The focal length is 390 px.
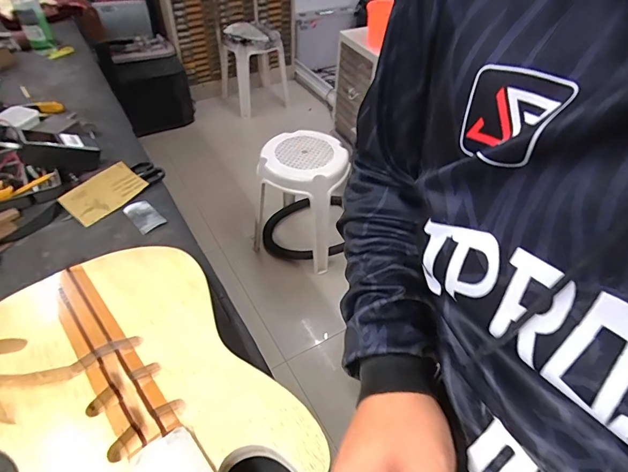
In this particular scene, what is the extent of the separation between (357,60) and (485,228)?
1.405 m

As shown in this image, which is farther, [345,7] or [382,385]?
[345,7]

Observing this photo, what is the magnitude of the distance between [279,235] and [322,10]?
165.4cm

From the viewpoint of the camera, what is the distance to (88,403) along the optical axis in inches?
17.47

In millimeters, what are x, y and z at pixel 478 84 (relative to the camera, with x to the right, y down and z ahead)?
(84, -78, 201)

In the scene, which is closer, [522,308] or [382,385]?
[522,308]

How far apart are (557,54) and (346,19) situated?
279.5 centimetres

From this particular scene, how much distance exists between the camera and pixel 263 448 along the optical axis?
16.14 inches

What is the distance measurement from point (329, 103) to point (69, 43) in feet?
4.693

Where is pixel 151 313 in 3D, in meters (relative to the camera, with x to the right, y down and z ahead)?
(-0.224, 0.107, 0.541)

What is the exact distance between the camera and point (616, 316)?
0.550 ft

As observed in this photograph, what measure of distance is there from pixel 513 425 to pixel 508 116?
0.166 metres

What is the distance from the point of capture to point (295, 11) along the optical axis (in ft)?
7.418

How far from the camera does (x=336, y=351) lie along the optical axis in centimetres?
132.5

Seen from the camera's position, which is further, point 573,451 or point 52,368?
point 52,368

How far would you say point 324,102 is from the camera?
2.308 metres

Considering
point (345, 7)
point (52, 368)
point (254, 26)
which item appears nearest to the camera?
point (52, 368)

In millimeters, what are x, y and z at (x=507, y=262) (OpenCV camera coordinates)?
(97, 13, 196)

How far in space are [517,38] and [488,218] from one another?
0.085 metres

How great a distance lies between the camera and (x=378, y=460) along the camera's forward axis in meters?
0.240

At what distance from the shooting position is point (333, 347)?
1.334 metres

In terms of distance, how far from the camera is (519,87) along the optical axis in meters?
0.182

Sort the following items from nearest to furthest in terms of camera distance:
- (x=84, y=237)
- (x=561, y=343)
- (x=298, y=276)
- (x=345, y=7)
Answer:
(x=561, y=343) → (x=84, y=237) → (x=298, y=276) → (x=345, y=7)
